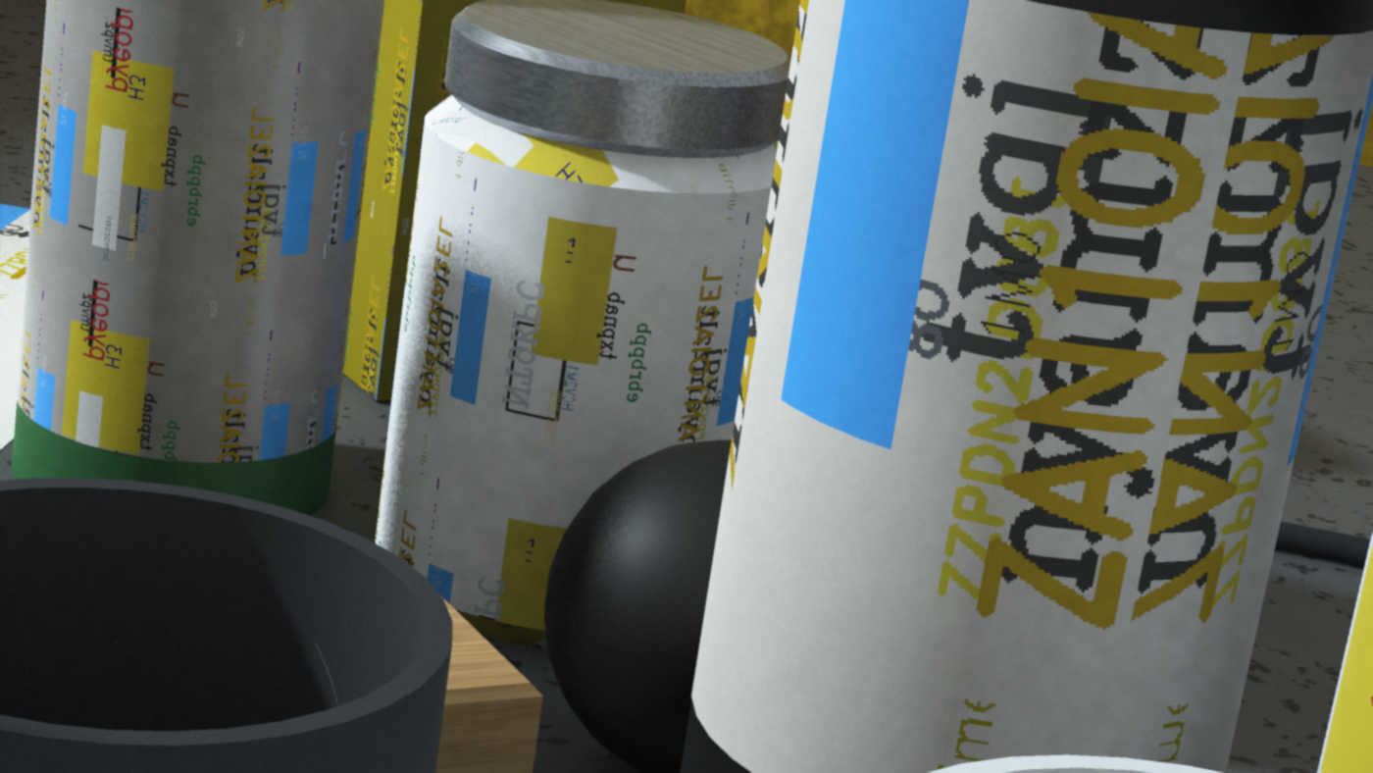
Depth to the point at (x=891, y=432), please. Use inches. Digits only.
14.3
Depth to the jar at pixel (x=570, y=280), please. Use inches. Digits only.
19.4
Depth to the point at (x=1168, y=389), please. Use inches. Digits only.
14.1
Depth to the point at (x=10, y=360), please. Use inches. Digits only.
24.7
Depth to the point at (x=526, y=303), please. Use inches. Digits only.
19.5
